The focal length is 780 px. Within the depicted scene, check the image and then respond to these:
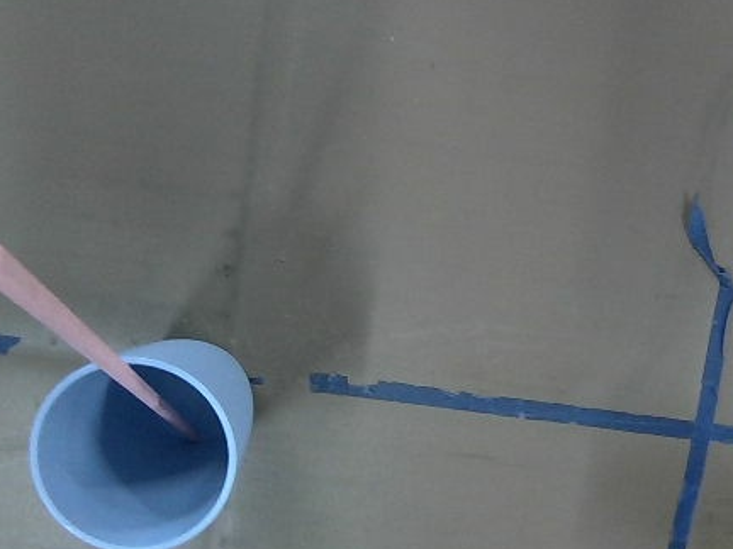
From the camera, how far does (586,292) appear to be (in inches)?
15.61

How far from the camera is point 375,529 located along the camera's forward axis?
1.355 ft

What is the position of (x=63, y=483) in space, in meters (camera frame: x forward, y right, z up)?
(0.318, -0.120, -0.084)

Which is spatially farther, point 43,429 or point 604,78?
point 604,78

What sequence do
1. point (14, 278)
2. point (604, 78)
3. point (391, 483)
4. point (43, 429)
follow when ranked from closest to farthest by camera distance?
point (14, 278), point (43, 429), point (604, 78), point (391, 483)

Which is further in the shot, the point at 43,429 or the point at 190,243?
the point at 190,243

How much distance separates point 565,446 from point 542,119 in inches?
6.69

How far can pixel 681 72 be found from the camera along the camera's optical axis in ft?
1.259

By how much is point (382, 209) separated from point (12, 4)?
0.664 ft

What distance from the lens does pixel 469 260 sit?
0.397 meters

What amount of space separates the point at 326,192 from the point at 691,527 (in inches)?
10.38

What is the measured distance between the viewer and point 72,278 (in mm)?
404

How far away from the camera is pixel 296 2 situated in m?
0.386

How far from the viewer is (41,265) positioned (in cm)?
40.4

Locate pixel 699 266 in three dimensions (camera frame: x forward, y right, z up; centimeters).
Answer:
(39.3, 17.1, 0.4)

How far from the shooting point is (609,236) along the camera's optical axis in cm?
39.3

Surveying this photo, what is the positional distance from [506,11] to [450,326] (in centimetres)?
15.9

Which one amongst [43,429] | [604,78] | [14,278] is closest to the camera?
[14,278]

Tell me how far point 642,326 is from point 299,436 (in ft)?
0.614

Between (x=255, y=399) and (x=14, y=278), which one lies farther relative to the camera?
(x=255, y=399)

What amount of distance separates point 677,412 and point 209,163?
10.75 inches

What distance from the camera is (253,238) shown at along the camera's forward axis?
399 mm

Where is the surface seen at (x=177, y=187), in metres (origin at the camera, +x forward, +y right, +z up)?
(0.398, -0.094, 0.043)
